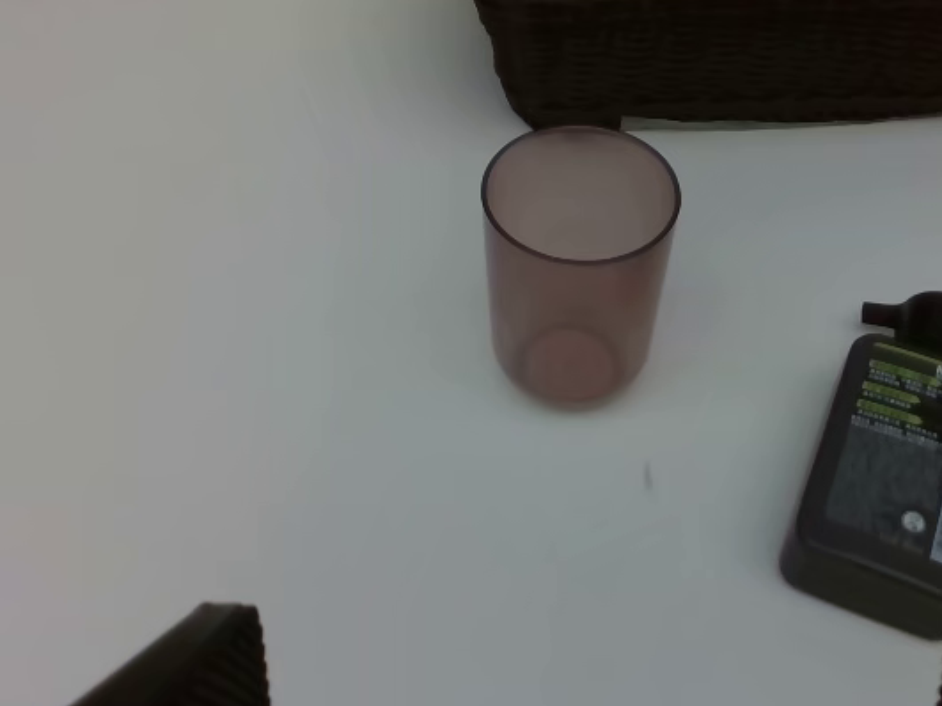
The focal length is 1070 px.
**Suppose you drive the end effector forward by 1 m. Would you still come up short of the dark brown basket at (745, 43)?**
nope

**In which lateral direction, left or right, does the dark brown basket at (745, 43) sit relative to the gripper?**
right

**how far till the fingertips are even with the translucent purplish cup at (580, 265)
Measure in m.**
0.236 m

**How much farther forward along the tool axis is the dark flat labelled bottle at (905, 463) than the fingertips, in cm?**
24.2 cm

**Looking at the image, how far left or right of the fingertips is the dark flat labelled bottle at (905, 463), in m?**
right: 0.116 m

